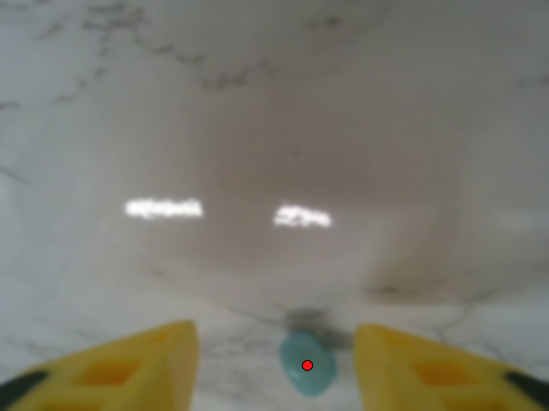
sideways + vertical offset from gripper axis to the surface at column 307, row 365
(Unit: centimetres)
1.0 cm to the right and 1.8 cm down.

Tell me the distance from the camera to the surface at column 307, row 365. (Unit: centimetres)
10.5 cm.

